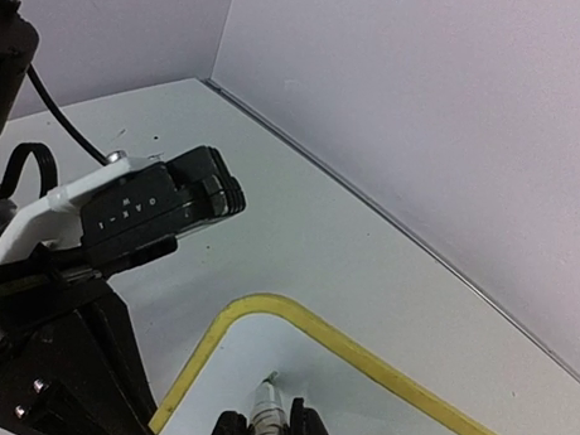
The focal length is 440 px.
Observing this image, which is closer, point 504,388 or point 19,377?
point 19,377

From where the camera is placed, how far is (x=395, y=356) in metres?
0.400

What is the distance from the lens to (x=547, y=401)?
41.0cm

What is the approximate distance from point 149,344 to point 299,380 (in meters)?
0.227

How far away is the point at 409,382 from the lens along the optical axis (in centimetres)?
12.8

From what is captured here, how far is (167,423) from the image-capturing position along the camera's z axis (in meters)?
0.150

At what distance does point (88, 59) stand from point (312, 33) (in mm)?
320

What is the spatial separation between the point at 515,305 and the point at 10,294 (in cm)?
57.2

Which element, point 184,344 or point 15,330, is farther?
point 184,344

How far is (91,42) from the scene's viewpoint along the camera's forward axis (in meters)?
0.513

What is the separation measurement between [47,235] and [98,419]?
7.2 cm

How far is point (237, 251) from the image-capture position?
0.437 meters

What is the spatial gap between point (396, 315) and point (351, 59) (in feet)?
1.133

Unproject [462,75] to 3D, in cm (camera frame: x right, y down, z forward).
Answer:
(20.9, -17.1, 48.0)

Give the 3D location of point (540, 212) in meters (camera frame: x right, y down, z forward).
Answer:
(0.304, -0.005, 0.470)

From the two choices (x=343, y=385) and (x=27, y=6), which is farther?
(x=27, y=6)

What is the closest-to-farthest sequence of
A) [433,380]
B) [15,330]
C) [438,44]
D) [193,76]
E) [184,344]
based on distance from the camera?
[15,330]
[184,344]
[433,380]
[438,44]
[193,76]

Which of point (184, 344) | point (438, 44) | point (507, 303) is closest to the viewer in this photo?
point (184, 344)

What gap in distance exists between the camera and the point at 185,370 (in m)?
0.148

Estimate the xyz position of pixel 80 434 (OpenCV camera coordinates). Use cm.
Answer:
(-8.5, 9.0, 14.9)

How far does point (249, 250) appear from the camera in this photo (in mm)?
444

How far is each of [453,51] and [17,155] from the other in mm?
483

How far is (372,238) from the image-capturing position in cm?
52.3
